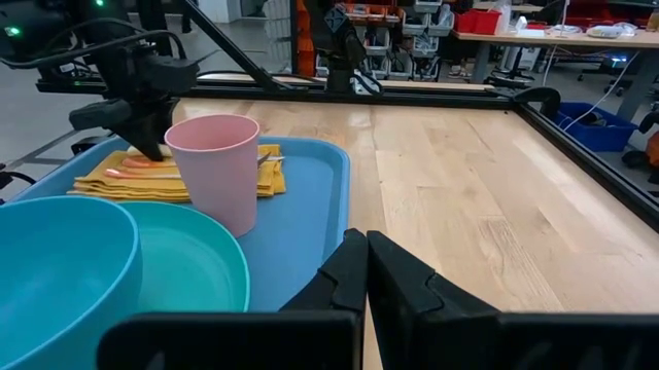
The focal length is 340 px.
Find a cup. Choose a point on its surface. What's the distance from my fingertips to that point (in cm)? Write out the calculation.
Where the fingertips would meet: pixel (363, 244), depth ≈ 10.9 cm
Cup: pixel (222, 185), depth ≈ 30.5 cm
Forward = object depth - fingertip depth = 30.5 - 10.9 = 19.6 cm
Right of the fingertips ≈ -10.9 cm
Down from the fingertips ≈ -2.0 cm
Distance = √(forward² + right² + down²) = √(19.6² + (-10.9)² + (-2.0)²) = 22.5 cm
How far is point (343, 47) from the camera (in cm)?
64.0
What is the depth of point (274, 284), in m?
0.302
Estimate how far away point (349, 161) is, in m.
0.457
